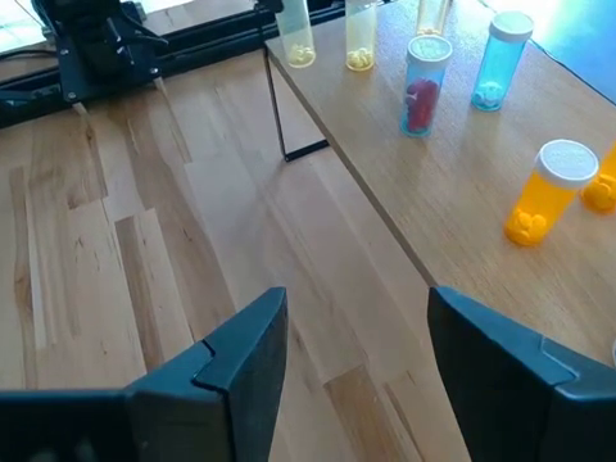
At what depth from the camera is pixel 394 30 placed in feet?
1.174

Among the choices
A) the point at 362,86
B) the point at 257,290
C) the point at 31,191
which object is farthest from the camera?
the point at 31,191

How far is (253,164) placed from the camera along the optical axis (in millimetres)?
479

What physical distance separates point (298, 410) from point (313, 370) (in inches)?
1.31

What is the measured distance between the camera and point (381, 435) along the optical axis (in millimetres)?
314

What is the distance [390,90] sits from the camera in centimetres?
31.5

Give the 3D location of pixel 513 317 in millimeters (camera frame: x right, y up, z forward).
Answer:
(107, -45, 211)

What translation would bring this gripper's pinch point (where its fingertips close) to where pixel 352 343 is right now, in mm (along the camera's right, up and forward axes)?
(24, -78, 248)

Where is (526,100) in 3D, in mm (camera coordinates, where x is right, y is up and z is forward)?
(160, 95, 296)

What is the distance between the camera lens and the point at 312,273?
397 mm

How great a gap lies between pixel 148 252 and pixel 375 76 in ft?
0.903

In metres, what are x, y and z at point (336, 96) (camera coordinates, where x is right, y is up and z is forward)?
(0.022, 0.102, 0.316)

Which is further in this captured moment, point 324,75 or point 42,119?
point 42,119

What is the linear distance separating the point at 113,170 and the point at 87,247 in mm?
104

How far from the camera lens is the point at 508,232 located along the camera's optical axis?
236mm

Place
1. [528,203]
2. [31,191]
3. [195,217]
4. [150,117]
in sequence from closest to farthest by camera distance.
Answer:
[528,203], [195,217], [31,191], [150,117]

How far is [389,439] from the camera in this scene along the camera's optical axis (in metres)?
0.313

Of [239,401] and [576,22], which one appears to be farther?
[576,22]

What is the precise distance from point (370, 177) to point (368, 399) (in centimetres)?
18.0

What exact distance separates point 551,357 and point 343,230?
356 millimetres

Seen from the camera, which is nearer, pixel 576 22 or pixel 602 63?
pixel 602 63

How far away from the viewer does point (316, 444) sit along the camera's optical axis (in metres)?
0.315

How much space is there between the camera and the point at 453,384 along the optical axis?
3.49 inches

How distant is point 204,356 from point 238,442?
1.4 cm

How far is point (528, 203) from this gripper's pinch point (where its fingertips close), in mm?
151

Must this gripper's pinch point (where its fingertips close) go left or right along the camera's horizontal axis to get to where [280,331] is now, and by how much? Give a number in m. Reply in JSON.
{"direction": "left", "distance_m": 0.021}

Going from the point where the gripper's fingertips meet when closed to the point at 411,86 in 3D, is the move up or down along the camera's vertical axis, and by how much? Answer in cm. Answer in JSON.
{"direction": "up", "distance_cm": 11.0}
